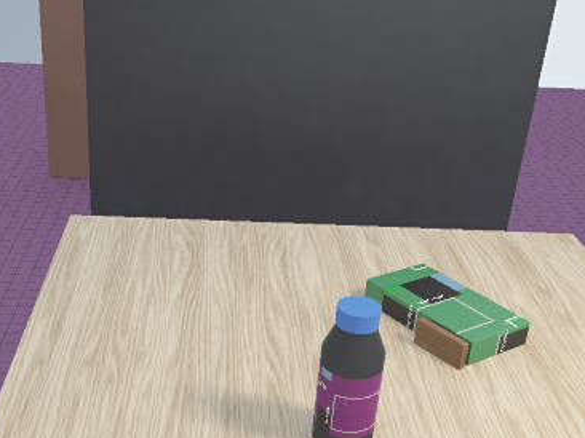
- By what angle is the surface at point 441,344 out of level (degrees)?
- approximately 89 degrees
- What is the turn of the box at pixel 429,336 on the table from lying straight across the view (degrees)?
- approximately 51 degrees
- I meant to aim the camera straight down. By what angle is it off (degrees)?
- approximately 68 degrees
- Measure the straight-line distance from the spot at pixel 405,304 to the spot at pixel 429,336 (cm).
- approximately 4.7 centimeters
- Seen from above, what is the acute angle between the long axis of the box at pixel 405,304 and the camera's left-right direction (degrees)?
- approximately 53 degrees
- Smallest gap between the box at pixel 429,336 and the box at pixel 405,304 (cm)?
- approximately 0.5 centimeters
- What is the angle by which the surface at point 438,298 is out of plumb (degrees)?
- approximately 90 degrees
